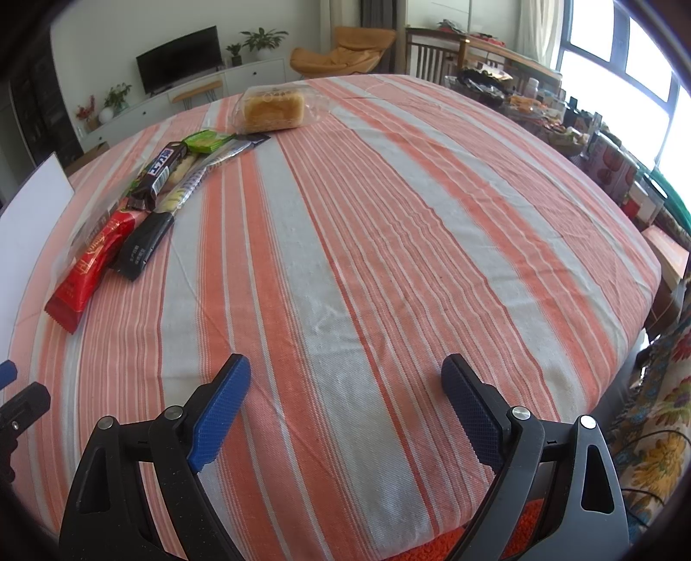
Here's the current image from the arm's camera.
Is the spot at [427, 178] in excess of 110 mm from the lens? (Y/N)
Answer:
Y.
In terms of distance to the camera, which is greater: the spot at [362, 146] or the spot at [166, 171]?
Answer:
It would be the spot at [362, 146].
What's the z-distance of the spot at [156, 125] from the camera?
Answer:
Maybe 399 mm.
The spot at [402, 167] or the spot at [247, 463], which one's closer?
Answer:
The spot at [247, 463] is nearer.
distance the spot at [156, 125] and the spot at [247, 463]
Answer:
That's roughly 642 mm.
